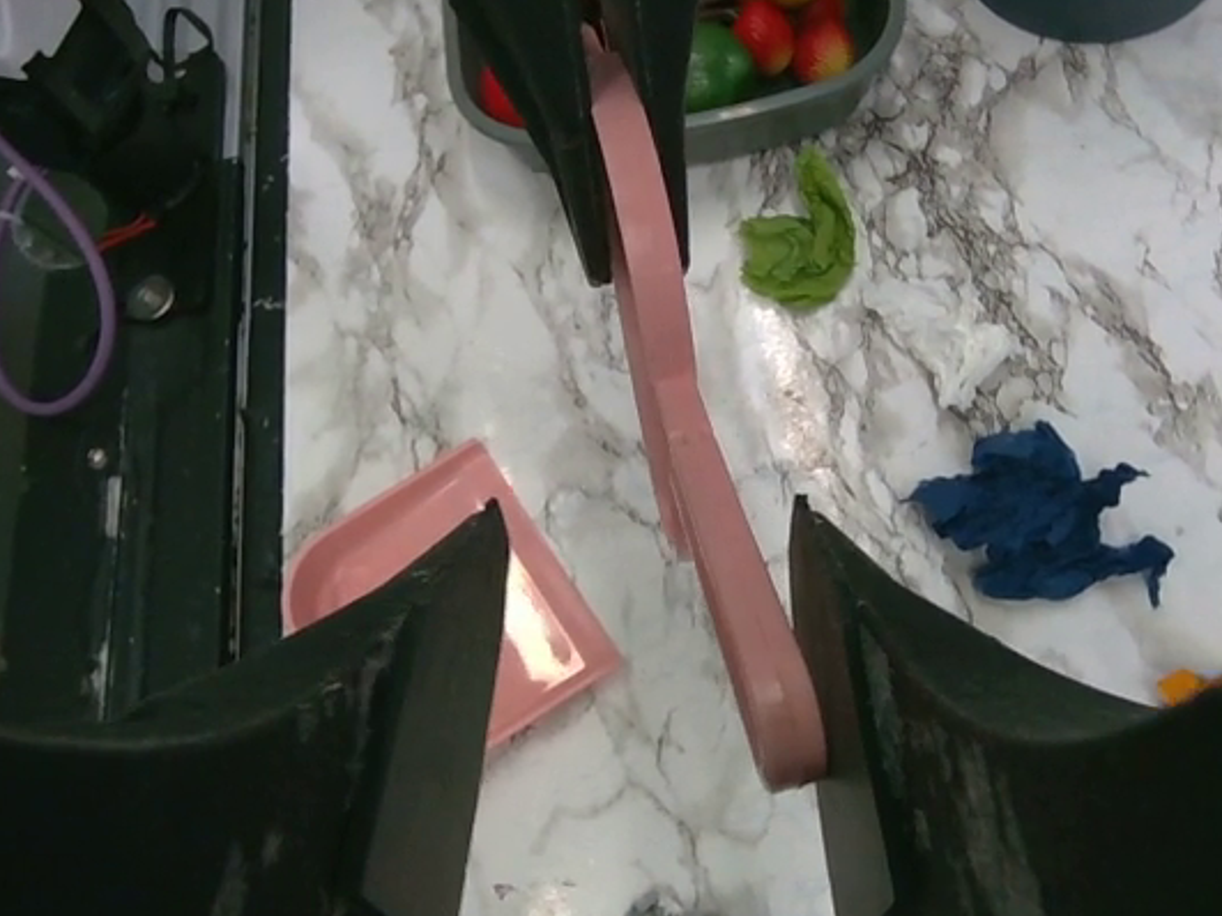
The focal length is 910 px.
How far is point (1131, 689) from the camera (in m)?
0.41
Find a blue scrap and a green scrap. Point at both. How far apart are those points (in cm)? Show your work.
Blue scrap: pixel (1025, 505), depth ≈ 42.0 cm
Green scrap: pixel (799, 256), depth ≈ 48.6 cm
Difference in the image plane ≈ 16.0 cm
Depth difference = 48.6 − 42.0 = 6.6 cm
Distance = √(difference in the image plane² + depth difference²) = √(16.0² + 6.6²) = 17.3 cm
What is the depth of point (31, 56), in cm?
43.1
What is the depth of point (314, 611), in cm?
45.7
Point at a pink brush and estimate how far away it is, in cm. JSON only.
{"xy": [703, 514], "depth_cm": 14.3}
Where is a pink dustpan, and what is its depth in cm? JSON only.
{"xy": [558, 652], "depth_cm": 44.5}
